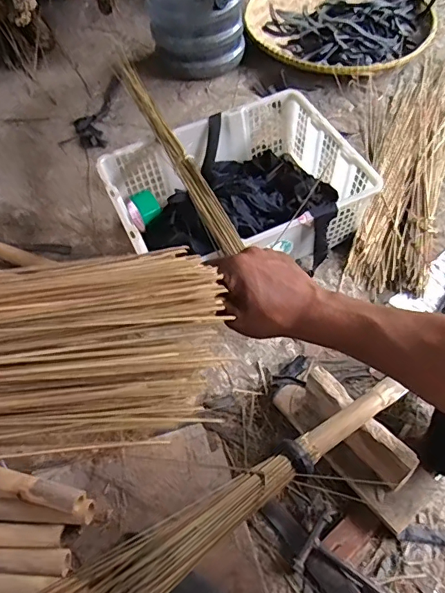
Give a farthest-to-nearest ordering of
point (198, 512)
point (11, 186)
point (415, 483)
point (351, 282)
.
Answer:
point (11, 186), point (351, 282), point (415, 483), point (198, 512)

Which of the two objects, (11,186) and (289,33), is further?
(289,33)

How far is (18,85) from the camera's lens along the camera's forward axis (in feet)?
4.472

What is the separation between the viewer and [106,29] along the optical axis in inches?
57.17

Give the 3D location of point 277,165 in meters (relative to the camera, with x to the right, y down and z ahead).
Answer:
(0.125, -0.298, 1.067)

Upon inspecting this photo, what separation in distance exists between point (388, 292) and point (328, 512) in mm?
408

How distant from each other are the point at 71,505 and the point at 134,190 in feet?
2.036

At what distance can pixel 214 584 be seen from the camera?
667 mm

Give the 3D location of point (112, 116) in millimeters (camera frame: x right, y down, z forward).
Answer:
(-292, -480, 1271)

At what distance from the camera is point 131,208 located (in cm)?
100.4

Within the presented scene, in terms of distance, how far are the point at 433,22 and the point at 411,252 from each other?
0.769 meters

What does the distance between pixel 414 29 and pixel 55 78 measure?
1.010 meters

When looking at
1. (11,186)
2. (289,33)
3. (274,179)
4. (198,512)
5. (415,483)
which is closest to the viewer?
(198,512)

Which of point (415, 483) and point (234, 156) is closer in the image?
point (415, 483)

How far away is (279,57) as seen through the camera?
122.3cm

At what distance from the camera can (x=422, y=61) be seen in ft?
3.995

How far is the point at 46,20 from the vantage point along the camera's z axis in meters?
1.485

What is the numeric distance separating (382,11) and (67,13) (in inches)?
39.30

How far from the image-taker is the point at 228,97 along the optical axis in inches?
48.32

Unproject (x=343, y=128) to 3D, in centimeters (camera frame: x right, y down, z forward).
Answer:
(29.7, -41.2, 113.8)

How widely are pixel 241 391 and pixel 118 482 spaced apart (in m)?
0.243

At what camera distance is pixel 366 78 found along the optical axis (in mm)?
1181

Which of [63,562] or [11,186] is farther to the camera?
[11,186]
